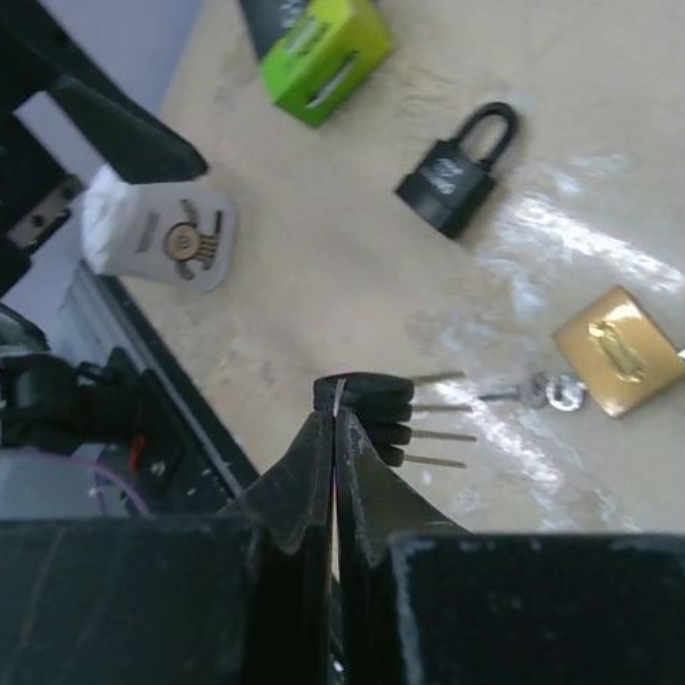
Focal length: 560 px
The longest side of the black padlock is approximately 85 millimeters.
From the camera's viewpoint, the farther of the green box and the black padlock is the green box.
The small key @ (527, 393) sits 332 millimeters from the camera.
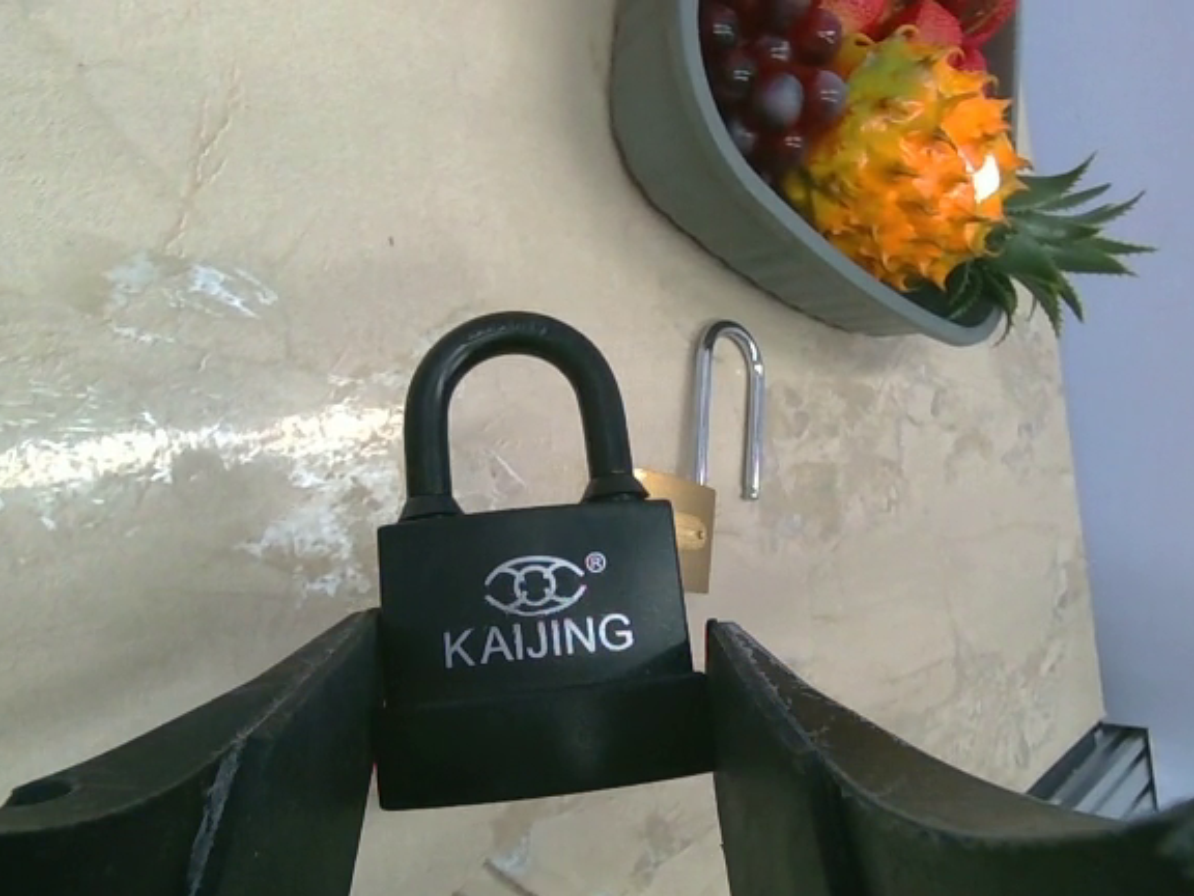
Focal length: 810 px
From the camera's viewpoint, the farther of the black padlock @ (531, 623) and the brass padlock @ (689, 496) is the brass padlock.
